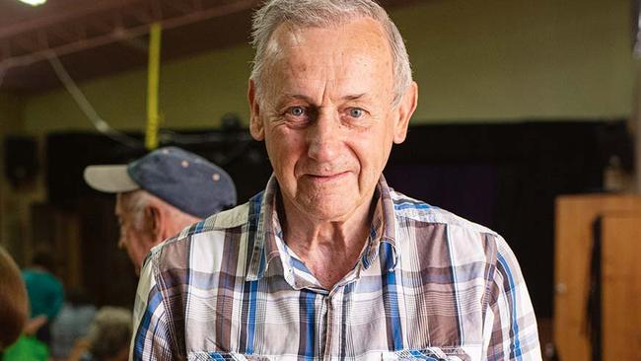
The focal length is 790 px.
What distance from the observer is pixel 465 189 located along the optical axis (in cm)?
776

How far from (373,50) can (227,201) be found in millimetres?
950

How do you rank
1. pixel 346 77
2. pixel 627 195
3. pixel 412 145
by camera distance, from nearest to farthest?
1. pixel 346 77
2. pixel 627 195
3. pixel 412 145

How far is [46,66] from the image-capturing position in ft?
24.7

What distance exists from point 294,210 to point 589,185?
6.56 metres

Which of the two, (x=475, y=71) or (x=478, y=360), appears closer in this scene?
(x=478, y=360)

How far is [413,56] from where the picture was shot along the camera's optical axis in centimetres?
794

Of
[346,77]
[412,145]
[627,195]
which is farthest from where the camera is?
[412,145]

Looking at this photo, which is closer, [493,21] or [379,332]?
[379,332]

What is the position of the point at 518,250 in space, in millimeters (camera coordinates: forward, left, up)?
(7516, -1889, -664)

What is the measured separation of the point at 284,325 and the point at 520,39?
7.04 m

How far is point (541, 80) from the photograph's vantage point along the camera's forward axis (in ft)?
25.3

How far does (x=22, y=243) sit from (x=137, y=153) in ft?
8.53

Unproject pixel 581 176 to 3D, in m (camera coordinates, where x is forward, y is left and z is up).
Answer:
(7.42, -2.46, 0.04)

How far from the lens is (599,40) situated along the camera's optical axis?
7.61 metres

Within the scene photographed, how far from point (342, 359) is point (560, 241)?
14.8 ft

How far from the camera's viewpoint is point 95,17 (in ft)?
20.3

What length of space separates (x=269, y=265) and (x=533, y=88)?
22.6 feet

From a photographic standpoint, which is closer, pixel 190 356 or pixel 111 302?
pixel 190 356

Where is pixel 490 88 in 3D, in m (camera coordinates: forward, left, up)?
(7.81, -1.69, 0.92)

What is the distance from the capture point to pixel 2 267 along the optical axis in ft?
6.51

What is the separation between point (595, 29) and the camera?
7605 mm

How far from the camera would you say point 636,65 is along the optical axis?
667cm
